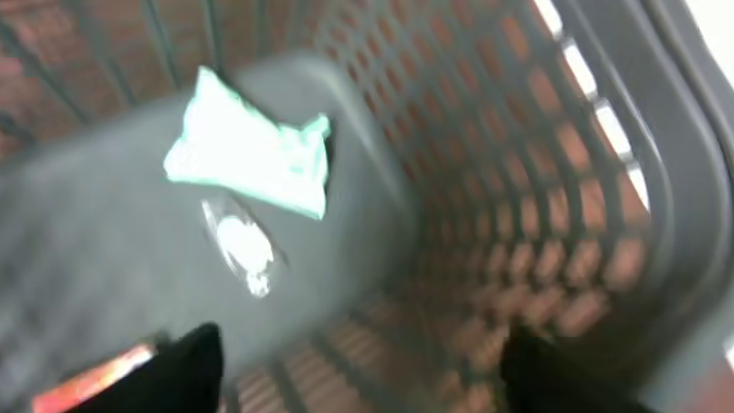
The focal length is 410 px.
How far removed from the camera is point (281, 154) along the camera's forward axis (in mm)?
356

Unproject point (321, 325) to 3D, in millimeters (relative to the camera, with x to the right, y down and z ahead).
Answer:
(-38, 99, 340)

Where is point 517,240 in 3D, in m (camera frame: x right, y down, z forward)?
(0.098, 0.022, 0.266)

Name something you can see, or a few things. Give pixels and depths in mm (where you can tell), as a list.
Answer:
- clear wrapper (245, 242)
- mint-green packet (252, 152): 348 mm

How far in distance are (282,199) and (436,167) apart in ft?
0.442

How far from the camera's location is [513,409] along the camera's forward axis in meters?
0.088

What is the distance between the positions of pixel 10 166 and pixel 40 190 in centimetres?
2.5

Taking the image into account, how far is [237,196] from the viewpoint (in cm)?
34.3

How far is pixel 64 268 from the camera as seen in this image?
29.7 centimetres

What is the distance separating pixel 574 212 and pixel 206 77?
0.958 feet

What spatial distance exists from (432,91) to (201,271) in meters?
0.229

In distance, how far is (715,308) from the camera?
0.493ft

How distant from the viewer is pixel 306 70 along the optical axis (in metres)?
0.382

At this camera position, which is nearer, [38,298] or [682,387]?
[682,387]

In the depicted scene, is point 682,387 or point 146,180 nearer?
point 682,387

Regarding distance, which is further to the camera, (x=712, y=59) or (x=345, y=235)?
(x=345, y=235)

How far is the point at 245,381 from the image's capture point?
29.9 centimetres

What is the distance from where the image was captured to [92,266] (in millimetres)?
303
